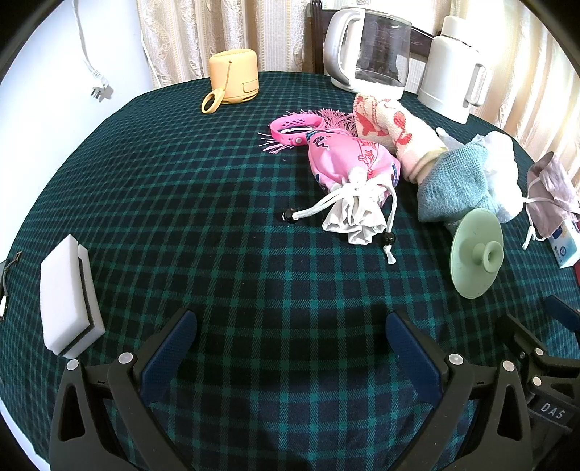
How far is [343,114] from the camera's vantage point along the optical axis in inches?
9.83

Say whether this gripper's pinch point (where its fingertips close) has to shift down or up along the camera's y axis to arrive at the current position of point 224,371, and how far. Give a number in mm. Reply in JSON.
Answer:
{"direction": "down", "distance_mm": 28}

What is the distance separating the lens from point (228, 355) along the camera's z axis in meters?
0.10

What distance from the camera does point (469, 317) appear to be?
0.352ft

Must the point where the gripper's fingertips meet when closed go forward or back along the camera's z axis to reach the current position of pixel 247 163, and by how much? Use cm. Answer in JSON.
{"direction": "forward", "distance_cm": 5.5}

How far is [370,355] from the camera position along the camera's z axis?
101 millimetres

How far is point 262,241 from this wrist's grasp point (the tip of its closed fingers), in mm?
43

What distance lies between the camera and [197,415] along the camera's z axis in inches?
3.20

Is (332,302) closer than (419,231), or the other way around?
(332,302)

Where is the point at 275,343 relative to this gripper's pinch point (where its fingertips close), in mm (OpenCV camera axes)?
(-7, 15, -25)

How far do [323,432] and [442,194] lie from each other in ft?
0.52

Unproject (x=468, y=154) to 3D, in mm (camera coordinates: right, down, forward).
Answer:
(118, -60, 104)

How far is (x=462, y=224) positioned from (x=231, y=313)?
15.1 cm

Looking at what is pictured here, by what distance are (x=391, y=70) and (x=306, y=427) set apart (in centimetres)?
50.1

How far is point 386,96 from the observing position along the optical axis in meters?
0.16

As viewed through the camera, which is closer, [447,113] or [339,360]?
[339,360]

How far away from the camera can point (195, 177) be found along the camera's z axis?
0.18 meters

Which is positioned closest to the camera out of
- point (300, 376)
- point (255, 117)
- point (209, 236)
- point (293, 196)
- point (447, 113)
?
point (300, 376)

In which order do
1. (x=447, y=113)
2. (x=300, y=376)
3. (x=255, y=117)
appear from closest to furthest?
(x=300, y=376) < (x=255, y=117) < (x=447, y=113)

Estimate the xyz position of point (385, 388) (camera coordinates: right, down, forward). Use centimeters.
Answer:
(4.9, 7.3, 9.0)

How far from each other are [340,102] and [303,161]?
7.16 inches

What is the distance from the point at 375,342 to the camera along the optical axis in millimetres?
104

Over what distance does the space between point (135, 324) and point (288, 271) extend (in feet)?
0.33

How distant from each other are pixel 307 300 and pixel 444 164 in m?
0.13

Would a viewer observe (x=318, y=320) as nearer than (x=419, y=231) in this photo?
Yes

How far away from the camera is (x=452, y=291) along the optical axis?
0.391ft

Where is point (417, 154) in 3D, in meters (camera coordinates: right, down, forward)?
(0.096, -0.069, 0.138)
